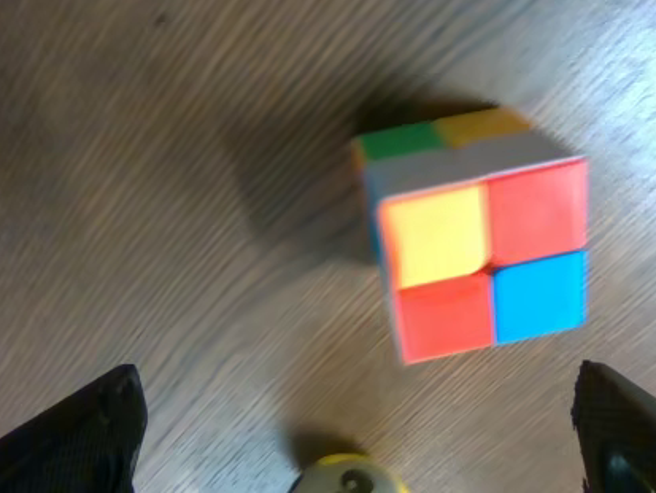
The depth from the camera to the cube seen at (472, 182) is twelve centimetres.
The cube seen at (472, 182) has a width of five centimetres.
